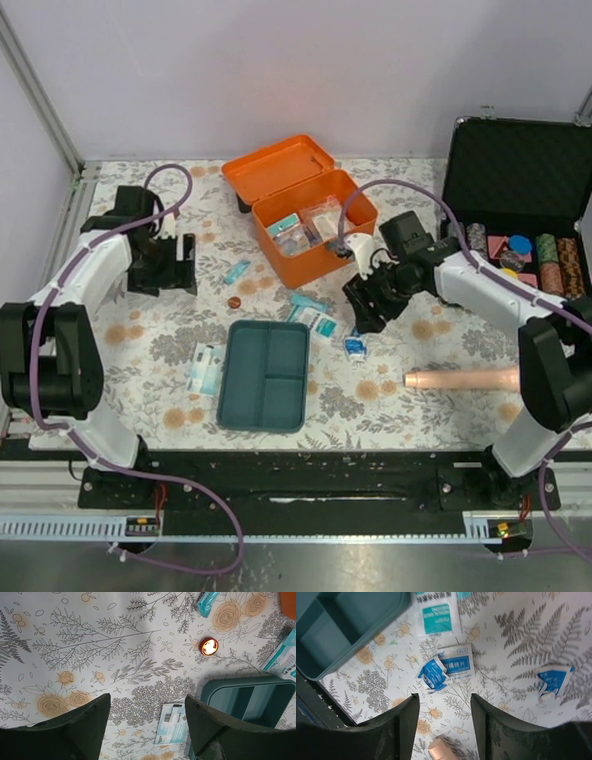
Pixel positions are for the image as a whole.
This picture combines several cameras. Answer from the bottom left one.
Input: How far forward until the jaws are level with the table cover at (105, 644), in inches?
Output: 3.0 inches
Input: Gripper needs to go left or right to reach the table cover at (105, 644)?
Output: left
